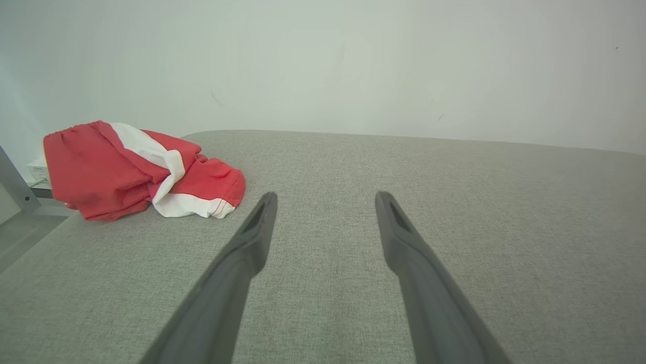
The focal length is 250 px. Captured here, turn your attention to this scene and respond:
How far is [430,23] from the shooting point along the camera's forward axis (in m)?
0.522

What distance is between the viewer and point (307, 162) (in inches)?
14.13

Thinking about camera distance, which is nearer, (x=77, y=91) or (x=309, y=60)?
(x=309, y=60)

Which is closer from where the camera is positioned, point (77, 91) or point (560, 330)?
point (560, 330)

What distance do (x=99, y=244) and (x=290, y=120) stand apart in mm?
491

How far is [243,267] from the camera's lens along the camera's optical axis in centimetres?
7.7

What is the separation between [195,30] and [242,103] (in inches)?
7.28

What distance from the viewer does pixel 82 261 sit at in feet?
0.734

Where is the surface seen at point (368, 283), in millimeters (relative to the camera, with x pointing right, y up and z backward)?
(38, -76, -206)

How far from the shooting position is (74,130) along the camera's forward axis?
0.277 meters

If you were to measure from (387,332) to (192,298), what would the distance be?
16.2cm

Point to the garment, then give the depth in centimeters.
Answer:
[126,169], 25.9 centimeters

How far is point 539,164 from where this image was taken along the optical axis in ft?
1.245

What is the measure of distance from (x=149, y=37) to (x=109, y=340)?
0.662 m

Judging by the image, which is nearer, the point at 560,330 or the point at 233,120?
the point at 560,330

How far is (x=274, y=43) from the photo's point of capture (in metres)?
0.555

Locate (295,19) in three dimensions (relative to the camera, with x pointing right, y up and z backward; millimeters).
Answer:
(-62, 380, -531)

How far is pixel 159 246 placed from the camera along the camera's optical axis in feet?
0.769
